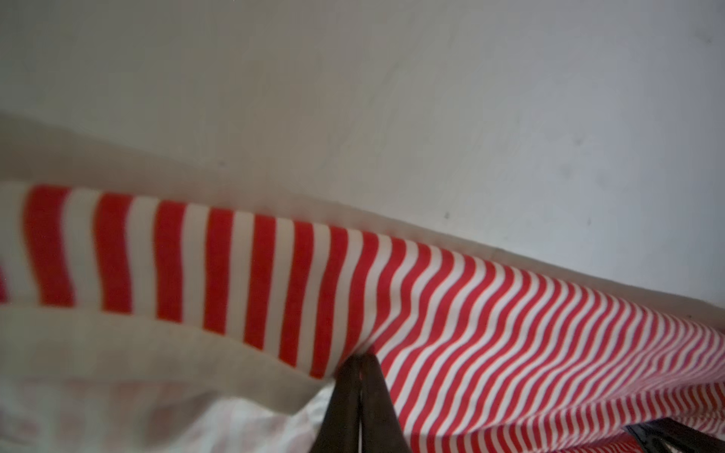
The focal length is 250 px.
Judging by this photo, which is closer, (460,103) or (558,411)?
(460,103)

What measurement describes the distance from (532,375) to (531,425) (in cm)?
5.3

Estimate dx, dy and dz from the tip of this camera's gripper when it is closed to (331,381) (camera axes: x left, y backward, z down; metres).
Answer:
(0.010, 0.000, 0.003)

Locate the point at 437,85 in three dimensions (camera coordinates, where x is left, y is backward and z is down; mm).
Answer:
(-19, -65, -33)

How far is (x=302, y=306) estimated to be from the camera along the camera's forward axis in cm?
8.2

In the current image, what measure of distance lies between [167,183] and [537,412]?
22.1cm

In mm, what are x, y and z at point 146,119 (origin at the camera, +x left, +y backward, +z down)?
(47, -55, -22)

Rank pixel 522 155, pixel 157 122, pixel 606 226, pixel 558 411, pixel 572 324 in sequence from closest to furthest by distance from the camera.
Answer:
pixel 157 122
pixel 522 155
pixel 606 226
pixel 572 324
pixel 558 411

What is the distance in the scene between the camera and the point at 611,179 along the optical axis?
0.09 metres

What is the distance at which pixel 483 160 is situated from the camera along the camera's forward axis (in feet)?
0.25

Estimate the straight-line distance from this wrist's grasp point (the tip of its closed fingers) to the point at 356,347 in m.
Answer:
0.008

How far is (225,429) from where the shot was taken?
84 millimetres

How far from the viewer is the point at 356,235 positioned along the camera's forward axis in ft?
0.26

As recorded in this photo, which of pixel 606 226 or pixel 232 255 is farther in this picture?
pixel 606 226

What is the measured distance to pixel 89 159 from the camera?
5.6 centimetres

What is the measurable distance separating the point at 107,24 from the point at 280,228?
5.0cm

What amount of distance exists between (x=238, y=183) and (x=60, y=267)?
0.143 feet

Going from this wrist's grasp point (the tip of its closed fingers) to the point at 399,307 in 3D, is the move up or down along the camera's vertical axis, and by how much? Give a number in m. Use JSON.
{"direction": "up", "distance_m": 0.022}

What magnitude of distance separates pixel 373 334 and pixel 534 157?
7.8cm

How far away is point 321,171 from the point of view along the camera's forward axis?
0.07 meters

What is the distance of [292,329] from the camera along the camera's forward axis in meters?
0.08

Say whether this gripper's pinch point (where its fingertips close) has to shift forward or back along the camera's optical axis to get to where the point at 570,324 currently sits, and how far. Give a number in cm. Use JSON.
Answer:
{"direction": "forward", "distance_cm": 3.1}

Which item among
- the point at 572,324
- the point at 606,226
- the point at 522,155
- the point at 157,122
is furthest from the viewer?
the point at 572,324

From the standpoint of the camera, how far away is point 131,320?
68mm

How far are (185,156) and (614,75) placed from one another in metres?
0.12

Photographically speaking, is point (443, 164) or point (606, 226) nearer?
point (443, 164)

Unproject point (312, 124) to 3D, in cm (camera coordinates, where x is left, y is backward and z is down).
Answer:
(1.2, -6.4, -2.4)
